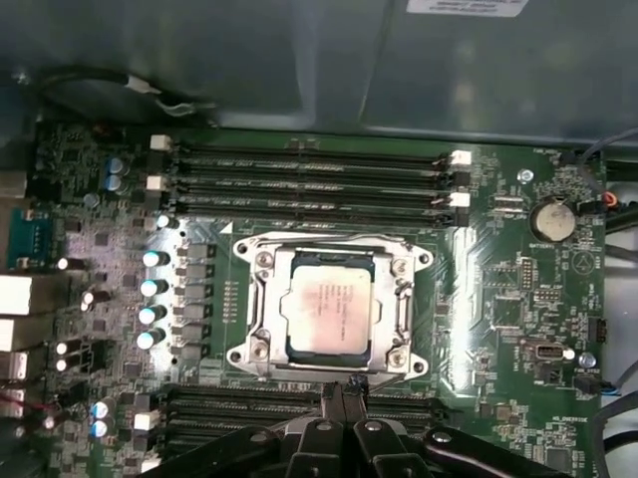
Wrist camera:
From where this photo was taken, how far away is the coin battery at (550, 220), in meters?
About 0.202 meters
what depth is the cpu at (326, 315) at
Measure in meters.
About 0.198 meters
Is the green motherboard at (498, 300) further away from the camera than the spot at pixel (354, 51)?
Yes
